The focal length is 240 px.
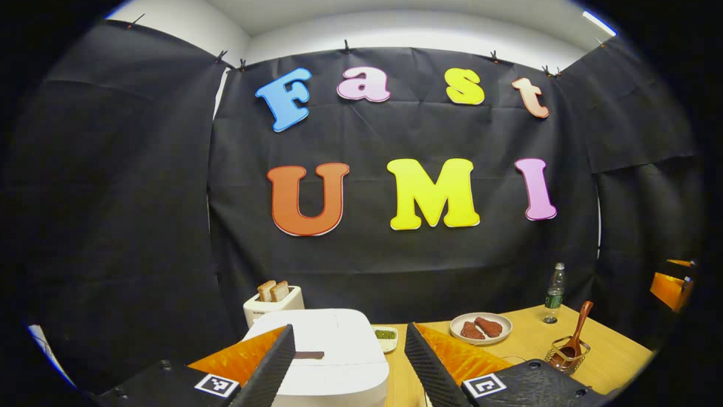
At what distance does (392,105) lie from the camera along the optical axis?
90.6 cm

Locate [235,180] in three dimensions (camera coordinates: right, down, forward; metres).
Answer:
(-0.503, -0.116, 0.850)

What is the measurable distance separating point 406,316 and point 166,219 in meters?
0.968

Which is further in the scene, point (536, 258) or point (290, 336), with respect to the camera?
point (536, 258)

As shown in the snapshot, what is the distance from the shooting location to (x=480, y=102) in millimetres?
881

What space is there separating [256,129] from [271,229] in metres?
0.493

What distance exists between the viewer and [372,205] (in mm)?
851

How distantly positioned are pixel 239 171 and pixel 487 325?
1.088m

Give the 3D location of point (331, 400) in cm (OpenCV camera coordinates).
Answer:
(-3.3, 24.6, 17.3)

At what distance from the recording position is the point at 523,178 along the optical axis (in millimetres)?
817

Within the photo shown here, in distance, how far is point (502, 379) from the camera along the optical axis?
0.168 feet

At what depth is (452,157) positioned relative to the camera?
2.855 ft

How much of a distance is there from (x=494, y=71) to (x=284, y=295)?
144.0cm

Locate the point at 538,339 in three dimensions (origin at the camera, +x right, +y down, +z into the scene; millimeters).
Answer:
(505, 413, 411)

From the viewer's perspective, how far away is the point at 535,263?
0.771 m

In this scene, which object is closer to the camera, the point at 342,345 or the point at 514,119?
the point at 342,345

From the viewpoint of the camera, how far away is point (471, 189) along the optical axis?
2.772ft

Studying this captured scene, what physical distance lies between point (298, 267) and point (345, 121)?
2.194 feet

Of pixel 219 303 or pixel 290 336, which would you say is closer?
pixel 290 336

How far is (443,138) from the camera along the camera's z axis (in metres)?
0.882

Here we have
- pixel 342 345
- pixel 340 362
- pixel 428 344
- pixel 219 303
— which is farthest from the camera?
pixel 219 303

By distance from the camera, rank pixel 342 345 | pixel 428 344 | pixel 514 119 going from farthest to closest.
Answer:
pixel 514 119 > pixel 342 345 > pixel 428 344

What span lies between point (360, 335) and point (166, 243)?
737mm
